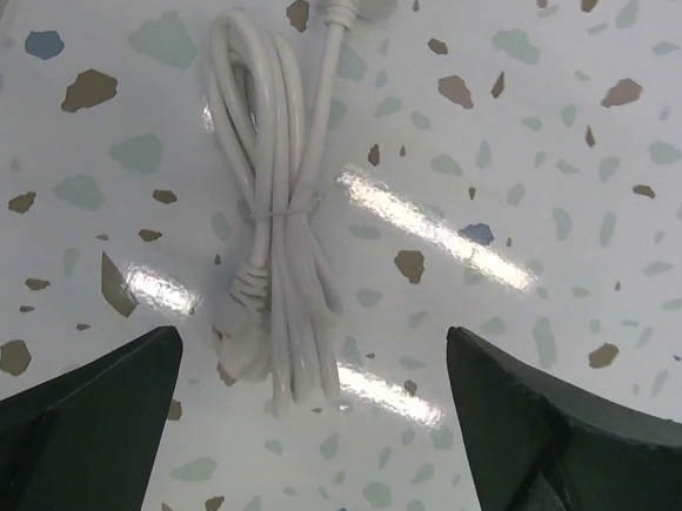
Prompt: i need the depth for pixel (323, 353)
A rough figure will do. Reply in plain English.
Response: About 8 in.

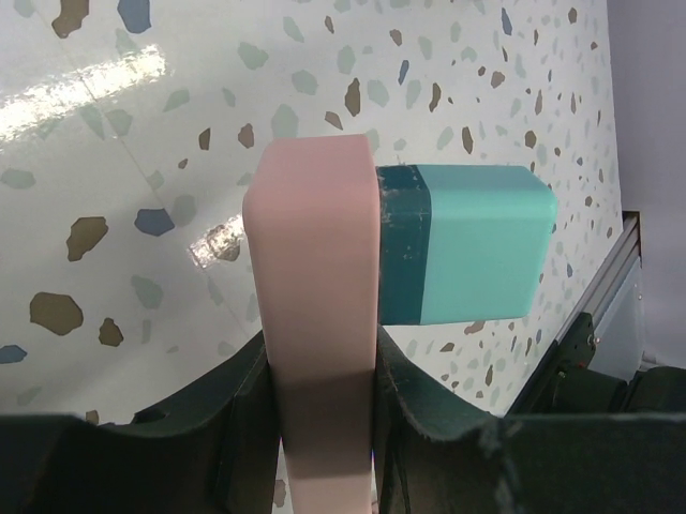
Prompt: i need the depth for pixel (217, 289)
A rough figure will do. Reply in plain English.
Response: About 8 in.

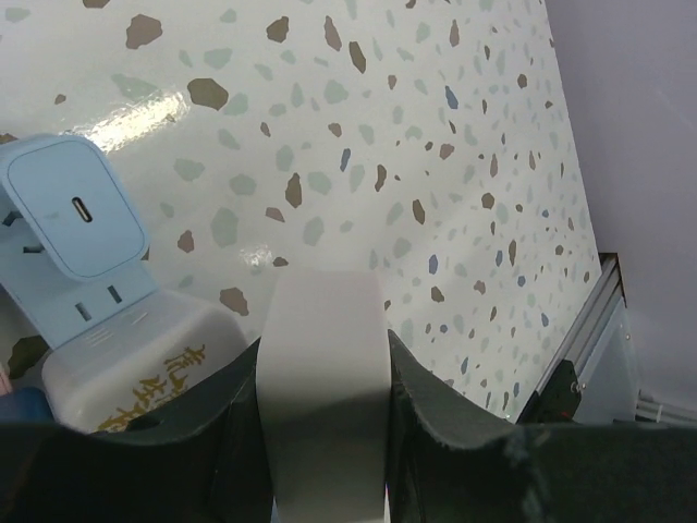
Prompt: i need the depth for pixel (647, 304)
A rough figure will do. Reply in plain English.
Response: About 24 in.

